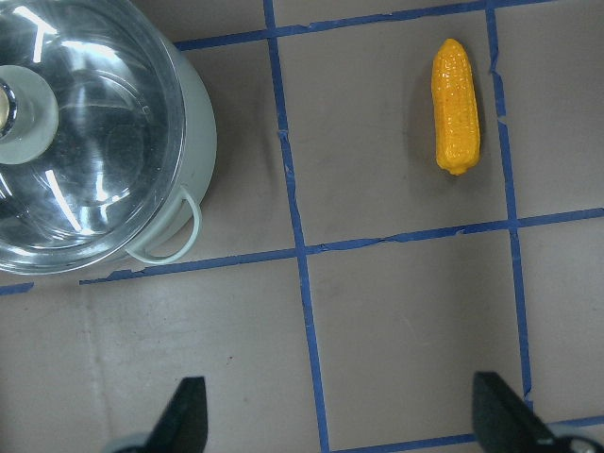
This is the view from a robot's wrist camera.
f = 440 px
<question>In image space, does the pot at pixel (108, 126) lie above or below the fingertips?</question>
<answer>above</answer>
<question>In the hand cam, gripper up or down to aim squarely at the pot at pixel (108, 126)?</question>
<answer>up</answer>
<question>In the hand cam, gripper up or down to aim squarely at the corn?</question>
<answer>up</answer>
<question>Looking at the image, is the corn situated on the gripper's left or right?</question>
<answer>right</answer>
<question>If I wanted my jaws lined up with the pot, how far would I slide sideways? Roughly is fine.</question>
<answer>left by 18 cm</answer>
